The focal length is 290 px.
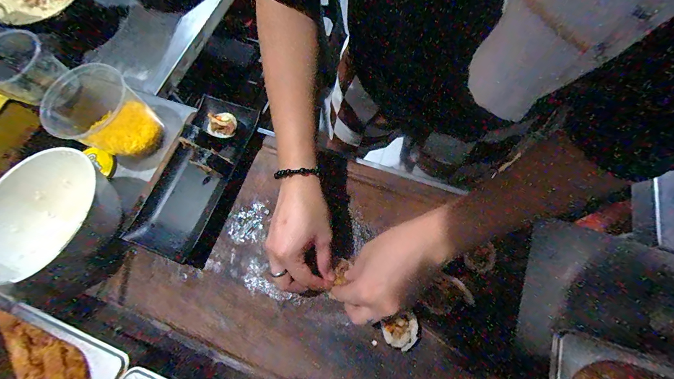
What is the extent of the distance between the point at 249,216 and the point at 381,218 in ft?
0.585

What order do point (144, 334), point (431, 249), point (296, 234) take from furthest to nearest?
point (144, 334) > point (296, 234) > point (431, 249)

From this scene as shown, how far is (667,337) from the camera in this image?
316mm

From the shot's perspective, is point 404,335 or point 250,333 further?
point 250,333

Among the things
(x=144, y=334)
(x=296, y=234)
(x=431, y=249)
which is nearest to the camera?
(x=431, y=249)

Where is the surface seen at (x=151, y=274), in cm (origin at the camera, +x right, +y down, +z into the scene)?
(-23.7, 10.9, 36.7)

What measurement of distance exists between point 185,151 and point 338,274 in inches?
10.34

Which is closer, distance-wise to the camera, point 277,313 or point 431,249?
point 431,249

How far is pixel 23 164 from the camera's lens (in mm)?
386

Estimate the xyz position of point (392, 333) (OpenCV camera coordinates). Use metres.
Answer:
(0.062, 0.158, 0.316)

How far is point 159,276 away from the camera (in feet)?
1.208

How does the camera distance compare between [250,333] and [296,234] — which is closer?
[296,234]

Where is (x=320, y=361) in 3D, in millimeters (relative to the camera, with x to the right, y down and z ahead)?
(-19, 197, 328)

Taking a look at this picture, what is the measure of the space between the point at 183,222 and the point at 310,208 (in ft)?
0.648

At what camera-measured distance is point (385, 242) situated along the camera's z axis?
278 millimetres

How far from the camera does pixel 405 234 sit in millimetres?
273

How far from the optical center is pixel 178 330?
34.8cm

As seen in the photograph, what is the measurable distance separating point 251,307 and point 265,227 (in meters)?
0.099

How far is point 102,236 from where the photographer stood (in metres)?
0.352

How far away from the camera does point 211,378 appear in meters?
0.327

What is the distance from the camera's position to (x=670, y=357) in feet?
0.987

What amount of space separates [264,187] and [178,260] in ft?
0.473

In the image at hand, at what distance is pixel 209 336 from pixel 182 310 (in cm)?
4.8
